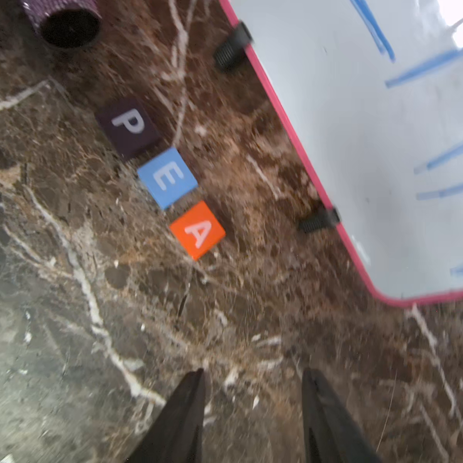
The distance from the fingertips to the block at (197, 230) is 11.4 cm.
